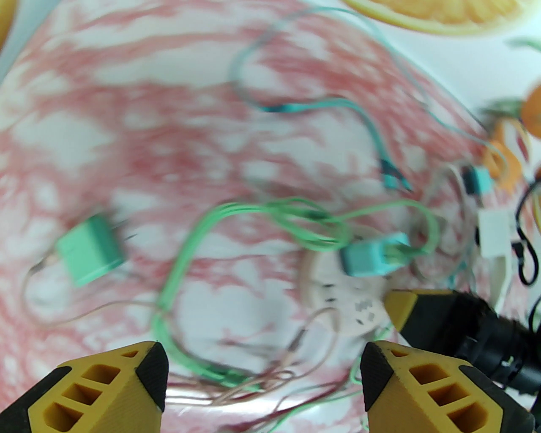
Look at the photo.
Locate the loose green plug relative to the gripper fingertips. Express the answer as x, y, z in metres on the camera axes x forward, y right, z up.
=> (0.081, -0.116, 0.023)
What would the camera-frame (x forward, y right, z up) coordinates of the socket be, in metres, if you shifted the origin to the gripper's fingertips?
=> (0.138, 0.069, -0.017)
